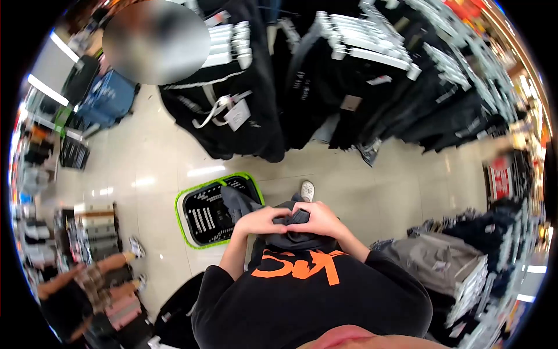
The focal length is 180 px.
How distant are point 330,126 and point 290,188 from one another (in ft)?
2.081

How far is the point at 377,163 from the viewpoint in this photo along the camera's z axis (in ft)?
4.811

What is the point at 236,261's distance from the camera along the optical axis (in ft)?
1.249

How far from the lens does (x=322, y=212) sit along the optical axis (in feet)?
1.171

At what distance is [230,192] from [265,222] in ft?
1.936

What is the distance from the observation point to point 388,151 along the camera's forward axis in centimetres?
143.4

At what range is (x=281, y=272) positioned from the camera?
29.5 centimetres

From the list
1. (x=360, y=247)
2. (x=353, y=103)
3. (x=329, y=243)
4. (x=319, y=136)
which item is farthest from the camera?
(x=319, y=136)

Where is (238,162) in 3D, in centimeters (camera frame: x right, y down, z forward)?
(-38.8, -17.0, 149.6)

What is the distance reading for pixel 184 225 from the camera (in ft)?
3.265

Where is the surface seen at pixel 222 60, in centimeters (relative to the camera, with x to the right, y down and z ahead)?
(-15.5, -30.4, 35.4)

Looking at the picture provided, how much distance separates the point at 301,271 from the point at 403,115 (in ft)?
3.641

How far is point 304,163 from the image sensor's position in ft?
4.878

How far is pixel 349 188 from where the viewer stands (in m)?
1.427

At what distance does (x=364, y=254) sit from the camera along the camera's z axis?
1.169 feet

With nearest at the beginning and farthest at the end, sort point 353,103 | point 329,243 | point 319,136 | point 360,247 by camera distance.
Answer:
point 360,247
point 329,243
point 353,103
point 319,136

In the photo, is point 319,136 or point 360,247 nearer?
point 360,247

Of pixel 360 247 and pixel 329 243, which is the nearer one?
pixel 360 247

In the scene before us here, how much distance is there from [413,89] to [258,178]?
135.4cm

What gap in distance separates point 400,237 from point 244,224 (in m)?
1.561

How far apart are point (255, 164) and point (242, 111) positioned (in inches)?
39.03

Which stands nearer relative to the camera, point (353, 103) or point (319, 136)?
point (353, 103)

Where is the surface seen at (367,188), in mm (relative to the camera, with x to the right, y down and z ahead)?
(703, 59, 1395)
